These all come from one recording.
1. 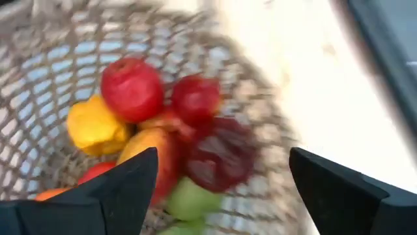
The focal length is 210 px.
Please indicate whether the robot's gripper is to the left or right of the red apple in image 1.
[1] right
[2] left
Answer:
1
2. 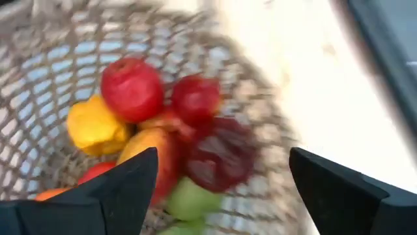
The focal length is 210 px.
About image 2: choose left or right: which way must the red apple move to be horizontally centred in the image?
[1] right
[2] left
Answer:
1
